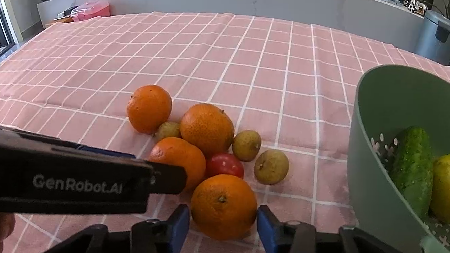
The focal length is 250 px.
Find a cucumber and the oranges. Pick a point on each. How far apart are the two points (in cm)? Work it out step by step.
Cucumber: at (413, 166), depth ≈ 14.0 cm
Oranges: at (224, 207), depth ≈ 14.8 cm
Difference across the image ≈ 13.4 cm
Depth difference = 14.8 − 14.0 = 0.8 cm
Straight-line distance = √(difference across the image² + depth difference²) = √(13.4² + 0.8²) = 13.4 cm
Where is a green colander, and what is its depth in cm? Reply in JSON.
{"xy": [383, 139], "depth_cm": 21.7}
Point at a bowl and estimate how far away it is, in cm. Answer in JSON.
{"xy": [362, 139], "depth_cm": 12.3}
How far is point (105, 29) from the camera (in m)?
0.459
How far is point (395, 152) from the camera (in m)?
0.196
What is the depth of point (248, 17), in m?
0.449
